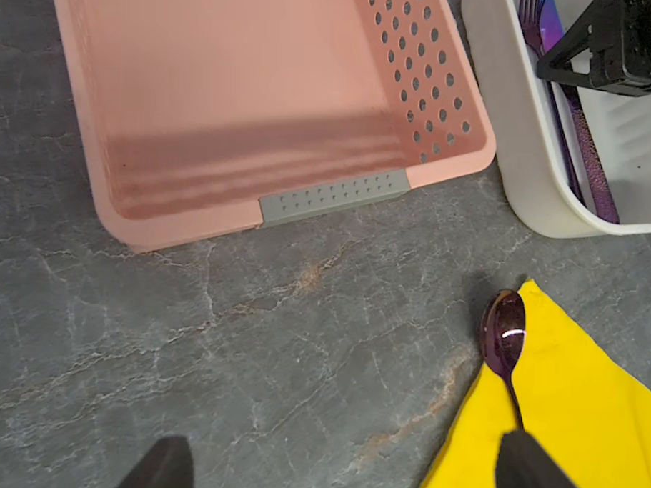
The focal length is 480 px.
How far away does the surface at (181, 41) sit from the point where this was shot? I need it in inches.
12.1 inches

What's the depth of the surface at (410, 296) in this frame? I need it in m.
0.328 metres

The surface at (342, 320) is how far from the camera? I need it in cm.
30.9 centimetres

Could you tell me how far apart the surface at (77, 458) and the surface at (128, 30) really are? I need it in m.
0.229 metres

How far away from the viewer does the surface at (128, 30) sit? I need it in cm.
29.7 centimetres

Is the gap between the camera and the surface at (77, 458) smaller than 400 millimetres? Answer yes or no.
yes

